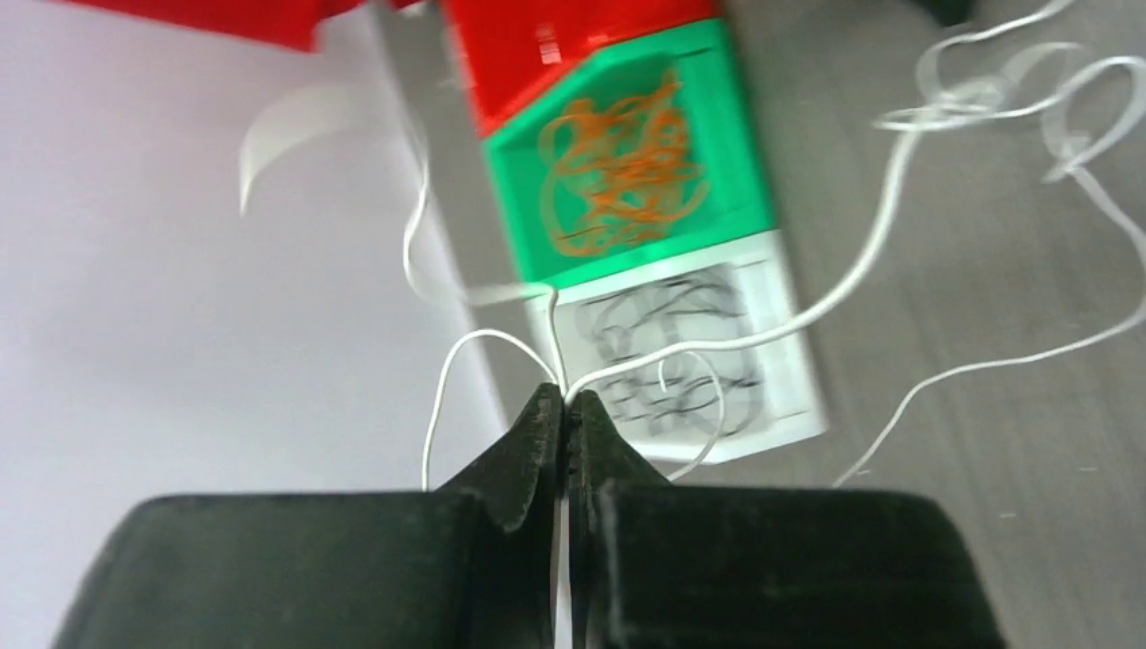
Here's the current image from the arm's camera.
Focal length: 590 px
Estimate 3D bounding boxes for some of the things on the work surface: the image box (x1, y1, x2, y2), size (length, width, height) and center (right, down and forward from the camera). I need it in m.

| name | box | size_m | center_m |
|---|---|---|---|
| green tray | [484, 19, 776, 288] | [0.178, 0.121, 0.079] | [0.035, -0.099, 0.384] |

